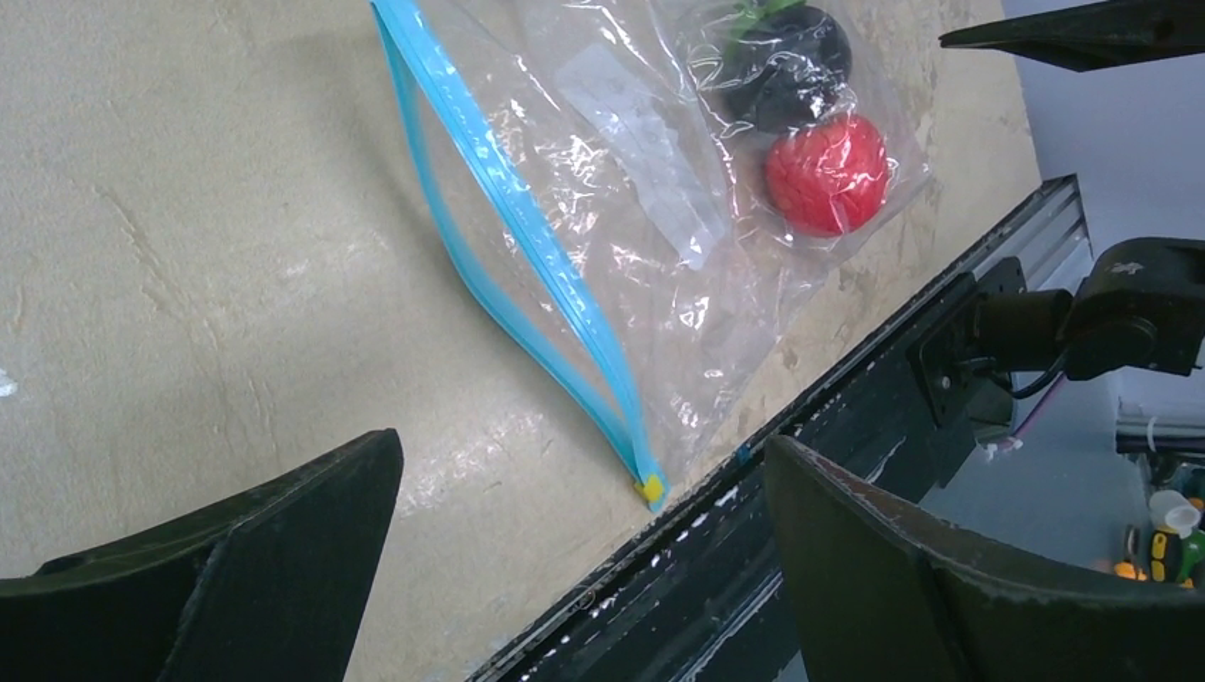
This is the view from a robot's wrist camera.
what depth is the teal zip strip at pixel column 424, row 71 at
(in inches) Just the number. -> 7.7
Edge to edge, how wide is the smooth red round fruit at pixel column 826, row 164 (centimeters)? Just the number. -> 6.6
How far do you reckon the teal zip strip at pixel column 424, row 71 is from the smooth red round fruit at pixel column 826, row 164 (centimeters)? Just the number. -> 21.9
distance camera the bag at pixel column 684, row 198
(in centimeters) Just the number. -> 32.7
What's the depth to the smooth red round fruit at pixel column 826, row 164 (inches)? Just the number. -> 12.8
